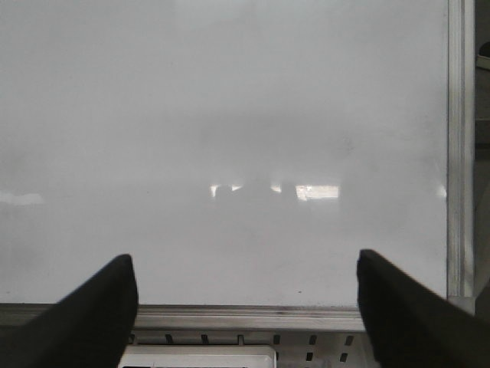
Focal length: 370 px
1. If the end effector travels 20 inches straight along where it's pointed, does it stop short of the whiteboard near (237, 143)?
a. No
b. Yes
a.
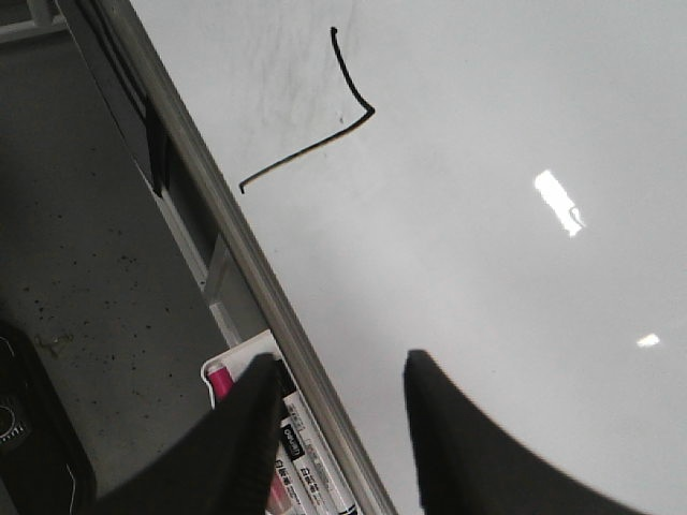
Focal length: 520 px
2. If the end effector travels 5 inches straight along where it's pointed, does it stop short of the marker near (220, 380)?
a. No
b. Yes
b.
